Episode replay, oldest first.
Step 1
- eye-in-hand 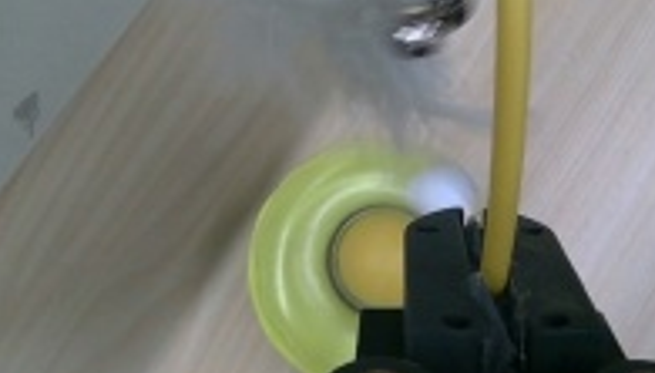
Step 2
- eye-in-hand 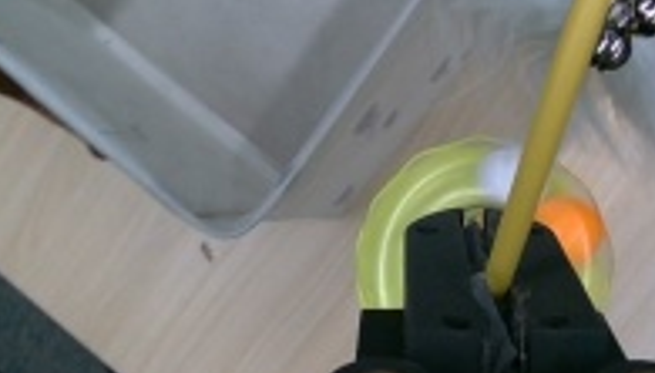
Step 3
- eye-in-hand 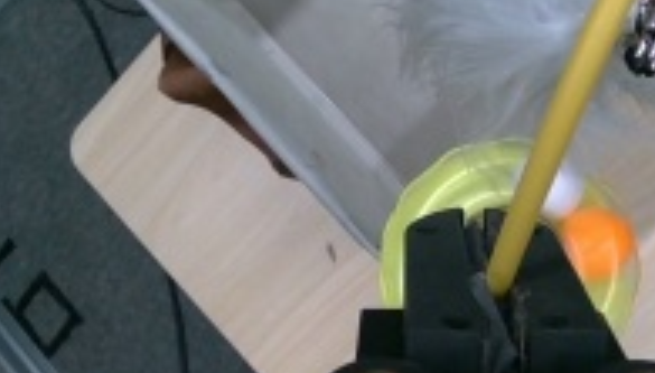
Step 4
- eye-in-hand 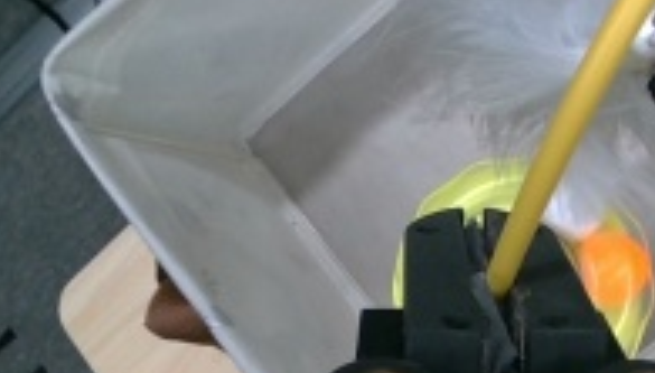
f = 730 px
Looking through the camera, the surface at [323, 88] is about 48.1cm away.
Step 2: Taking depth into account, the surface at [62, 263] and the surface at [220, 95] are 16.9cm apart.
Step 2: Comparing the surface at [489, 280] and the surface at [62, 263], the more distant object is the surface at [62, 263].
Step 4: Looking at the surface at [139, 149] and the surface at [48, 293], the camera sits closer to the surface at [139, 149].
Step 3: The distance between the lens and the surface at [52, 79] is 135.4cm.
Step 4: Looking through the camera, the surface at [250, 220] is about 41.5cm away.
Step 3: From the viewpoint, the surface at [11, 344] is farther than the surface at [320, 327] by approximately 82.9cm.
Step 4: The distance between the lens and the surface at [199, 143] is 43.8cm.
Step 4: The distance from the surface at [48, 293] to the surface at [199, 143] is 95.4cm.
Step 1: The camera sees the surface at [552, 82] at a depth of 30.1cm.
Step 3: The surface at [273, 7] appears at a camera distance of 56.4cm.
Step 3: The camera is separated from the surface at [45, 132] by 136.1cm.
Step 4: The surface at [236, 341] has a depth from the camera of 28.3cm.
